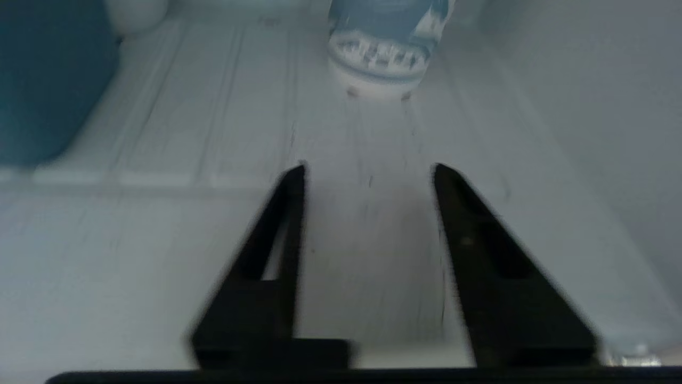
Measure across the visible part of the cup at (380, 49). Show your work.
Actual size ≈ 5.2 cm
Endpoints: (327, 49), (433, 49)
Size in pixels = 433 - 327 = 106 px
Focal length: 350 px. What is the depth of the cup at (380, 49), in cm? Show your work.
Distance = focal length · actual size / size in pixels = 350 · 5.2 / 106 = 17.2 cm
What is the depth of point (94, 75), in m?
0.141
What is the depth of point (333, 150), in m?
0.153
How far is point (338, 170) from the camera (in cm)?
14.6
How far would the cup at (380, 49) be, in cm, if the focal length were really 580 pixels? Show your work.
Distance = focal length · actual size / size in pixels = 580 · 5.2 / 106 = 28.5 cm
